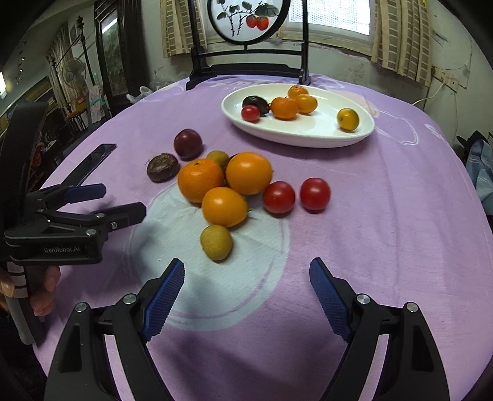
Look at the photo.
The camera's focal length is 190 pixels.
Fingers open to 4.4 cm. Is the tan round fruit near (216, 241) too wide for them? No
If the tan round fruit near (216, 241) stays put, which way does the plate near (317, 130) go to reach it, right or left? left
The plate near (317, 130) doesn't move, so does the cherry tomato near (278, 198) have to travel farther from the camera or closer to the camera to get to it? farther
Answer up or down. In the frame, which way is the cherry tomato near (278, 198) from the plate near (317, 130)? down
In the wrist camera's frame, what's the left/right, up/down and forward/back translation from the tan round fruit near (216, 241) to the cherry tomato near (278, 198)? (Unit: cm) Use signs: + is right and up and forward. (4.8, 3.3, 2.0)
